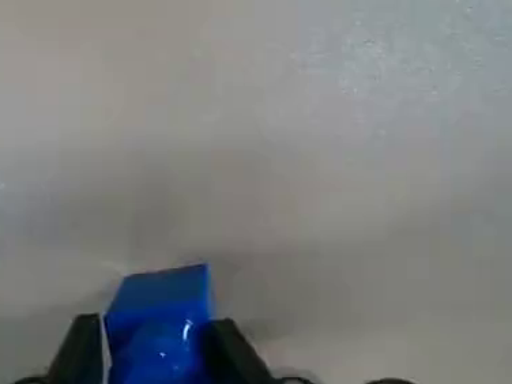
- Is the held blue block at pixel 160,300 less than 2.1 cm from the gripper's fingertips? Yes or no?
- Yes.
